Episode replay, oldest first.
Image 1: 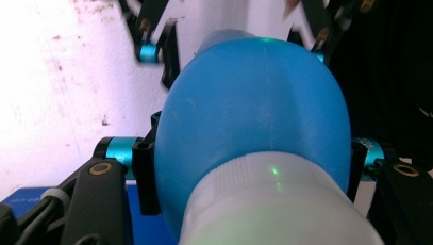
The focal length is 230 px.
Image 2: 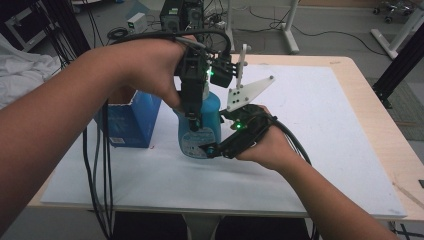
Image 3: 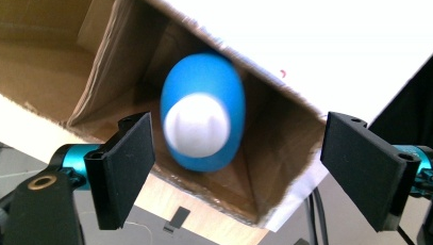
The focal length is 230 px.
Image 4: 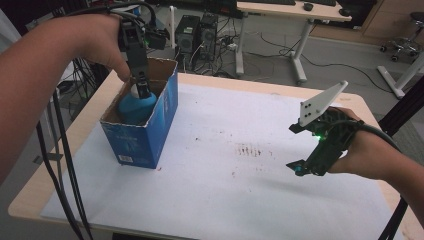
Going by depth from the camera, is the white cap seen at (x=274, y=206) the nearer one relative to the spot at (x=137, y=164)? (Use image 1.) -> Yes
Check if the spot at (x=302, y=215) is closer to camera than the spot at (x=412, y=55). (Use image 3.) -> No
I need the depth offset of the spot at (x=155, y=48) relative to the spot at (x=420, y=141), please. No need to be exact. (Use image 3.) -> -12 centimetres
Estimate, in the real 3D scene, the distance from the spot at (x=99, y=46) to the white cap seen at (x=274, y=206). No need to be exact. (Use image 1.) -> 26 centimetres
